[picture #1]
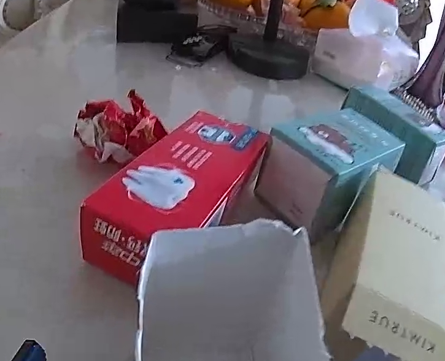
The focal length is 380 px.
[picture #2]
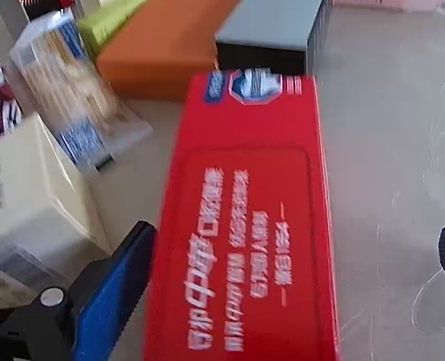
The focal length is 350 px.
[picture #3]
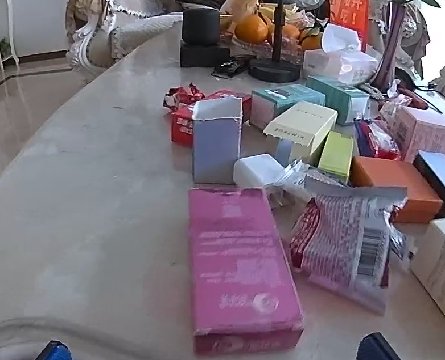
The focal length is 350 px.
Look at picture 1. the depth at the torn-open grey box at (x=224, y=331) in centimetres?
Looks like 12.4 centimeters.
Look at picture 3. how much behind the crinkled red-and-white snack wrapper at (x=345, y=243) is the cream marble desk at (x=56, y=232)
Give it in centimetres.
Depth difference is 4.9 centimeters.
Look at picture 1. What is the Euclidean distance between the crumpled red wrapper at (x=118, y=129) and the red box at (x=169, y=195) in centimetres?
I get 7.0 centimeters.
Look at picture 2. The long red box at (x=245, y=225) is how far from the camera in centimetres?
Looks like 9.0 centimeters.
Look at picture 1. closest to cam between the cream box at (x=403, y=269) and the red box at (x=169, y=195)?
The cream box is closer.
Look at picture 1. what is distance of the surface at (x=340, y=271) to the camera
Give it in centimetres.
Its depth is about 15.3 centimeters.
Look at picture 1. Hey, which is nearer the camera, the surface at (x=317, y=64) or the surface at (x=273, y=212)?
The surface at (x=273, y=212) is nearer the lens.
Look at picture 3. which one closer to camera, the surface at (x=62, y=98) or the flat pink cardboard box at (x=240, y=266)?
Going with the flat pink cardboard box at (x=240, y=266).
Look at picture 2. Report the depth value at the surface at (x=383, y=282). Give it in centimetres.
Its depth is about 10.6 centimeters.
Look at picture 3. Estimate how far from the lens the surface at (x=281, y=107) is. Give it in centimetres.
That's 38.7 centimeters.
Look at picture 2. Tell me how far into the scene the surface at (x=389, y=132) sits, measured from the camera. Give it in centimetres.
Its depth is about 13.7 centimeters.
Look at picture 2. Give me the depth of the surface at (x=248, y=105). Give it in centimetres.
Estimated at 11.3 centimeters.
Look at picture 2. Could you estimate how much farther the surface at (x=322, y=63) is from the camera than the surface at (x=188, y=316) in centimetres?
The gap is 9.0 centimeters.
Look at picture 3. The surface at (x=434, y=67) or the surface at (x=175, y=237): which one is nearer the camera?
The surface at (x=175, y=237) is closer to the camera.
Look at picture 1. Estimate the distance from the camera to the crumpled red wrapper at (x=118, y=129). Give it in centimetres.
20.1 centimeters.
